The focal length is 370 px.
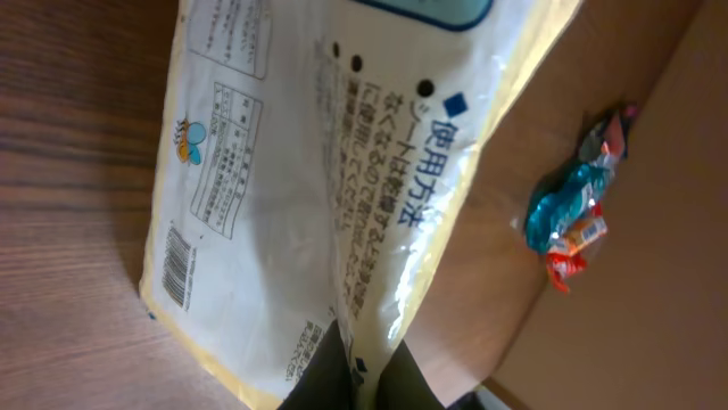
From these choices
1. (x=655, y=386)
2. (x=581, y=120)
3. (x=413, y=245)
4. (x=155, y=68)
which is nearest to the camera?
(x=413, y=245)

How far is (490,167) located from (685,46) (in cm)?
51.7

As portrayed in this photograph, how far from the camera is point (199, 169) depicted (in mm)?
132

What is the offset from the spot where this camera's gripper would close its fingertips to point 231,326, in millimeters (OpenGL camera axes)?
(-51, -13, -50)

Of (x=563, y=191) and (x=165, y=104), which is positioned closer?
(x=165, y=104)

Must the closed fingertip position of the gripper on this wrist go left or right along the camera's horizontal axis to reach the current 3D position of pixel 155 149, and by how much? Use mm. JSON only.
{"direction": "left", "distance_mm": 78}

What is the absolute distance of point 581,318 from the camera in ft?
2.142

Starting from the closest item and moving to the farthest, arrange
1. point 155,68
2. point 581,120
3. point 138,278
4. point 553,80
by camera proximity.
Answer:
point 155,68 → point 138,278 → point 553,80 → point 581,120

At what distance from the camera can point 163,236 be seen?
0.145 metres

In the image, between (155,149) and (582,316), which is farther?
(582,316)

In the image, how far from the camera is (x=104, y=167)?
131 mm

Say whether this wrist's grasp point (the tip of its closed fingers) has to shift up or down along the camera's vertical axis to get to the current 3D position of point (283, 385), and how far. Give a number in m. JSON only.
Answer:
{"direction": "down", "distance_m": 0.033}

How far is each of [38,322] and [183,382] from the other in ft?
0.277

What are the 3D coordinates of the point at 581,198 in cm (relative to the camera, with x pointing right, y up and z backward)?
(28.2, 0.7, -46.8)

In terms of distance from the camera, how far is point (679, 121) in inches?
22.75

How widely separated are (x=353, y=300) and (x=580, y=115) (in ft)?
1.508

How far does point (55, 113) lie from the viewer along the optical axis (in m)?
0.116

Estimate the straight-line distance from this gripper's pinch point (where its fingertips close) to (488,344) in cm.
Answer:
59.1

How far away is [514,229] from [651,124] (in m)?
0.368

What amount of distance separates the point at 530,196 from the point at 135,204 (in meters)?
0.412

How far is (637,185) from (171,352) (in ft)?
2.327

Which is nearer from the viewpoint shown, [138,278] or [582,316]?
[138,278]

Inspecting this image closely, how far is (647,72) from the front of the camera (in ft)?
1.781

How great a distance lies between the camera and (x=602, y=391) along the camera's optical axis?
2.054 ft

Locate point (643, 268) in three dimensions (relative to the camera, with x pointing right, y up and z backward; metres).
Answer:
(0.462, -0.105, -0.598)

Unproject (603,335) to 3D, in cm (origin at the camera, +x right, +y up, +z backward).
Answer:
(41.8, -22.6, -62.9)

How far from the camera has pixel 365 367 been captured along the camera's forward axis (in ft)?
0.231
